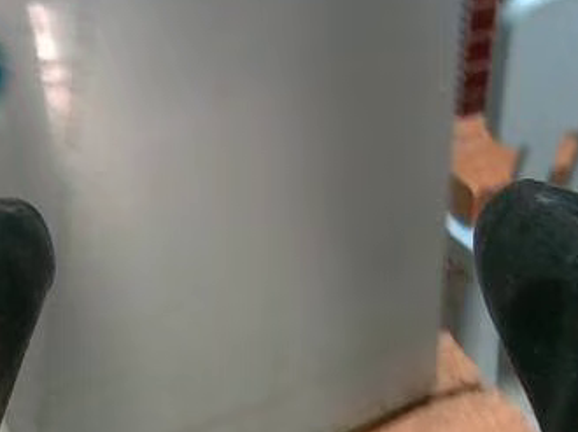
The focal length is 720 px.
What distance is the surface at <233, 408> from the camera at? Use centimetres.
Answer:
71 cm
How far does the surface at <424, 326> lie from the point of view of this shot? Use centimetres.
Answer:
81 cm
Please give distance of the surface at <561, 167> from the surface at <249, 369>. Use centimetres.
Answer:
48 cm
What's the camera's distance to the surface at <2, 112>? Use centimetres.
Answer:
46 cm
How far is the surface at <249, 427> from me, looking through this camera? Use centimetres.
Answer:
74 cm
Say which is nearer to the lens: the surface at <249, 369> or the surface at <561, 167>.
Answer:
The surface at <249, 369>
